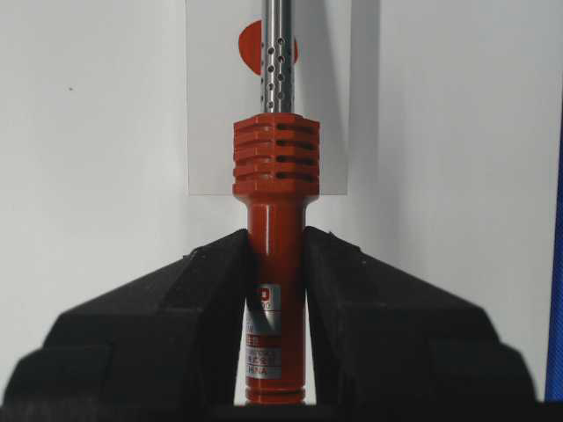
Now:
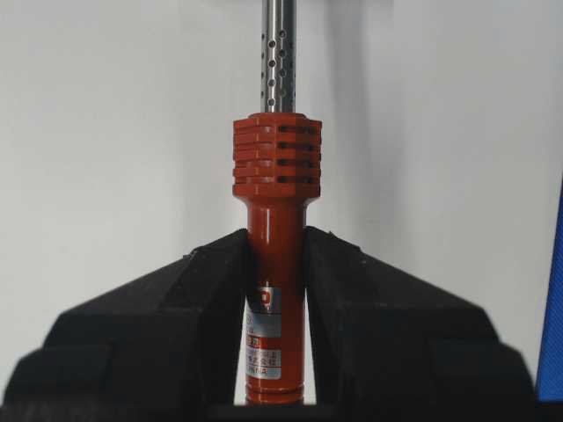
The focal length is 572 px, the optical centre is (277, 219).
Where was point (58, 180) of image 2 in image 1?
hidden
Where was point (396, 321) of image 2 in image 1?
on the gripper
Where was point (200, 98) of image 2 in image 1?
hidden
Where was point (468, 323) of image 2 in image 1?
on the gripper
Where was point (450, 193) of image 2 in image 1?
hidden
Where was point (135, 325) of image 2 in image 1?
on the gripper
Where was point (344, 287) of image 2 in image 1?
on the gripper
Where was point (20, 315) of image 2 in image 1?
out of view
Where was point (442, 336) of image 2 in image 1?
on the gripper
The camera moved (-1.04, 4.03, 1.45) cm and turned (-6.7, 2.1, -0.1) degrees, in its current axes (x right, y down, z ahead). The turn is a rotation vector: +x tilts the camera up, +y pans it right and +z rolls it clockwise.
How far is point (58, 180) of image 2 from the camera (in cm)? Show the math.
In image 1: hidden, so can't triangulate
Depth ≈ 21.2 cm
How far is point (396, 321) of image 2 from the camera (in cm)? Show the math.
In image 1: it moves with the camera, so can't triangulate
Depth ≈ 8.1 cm
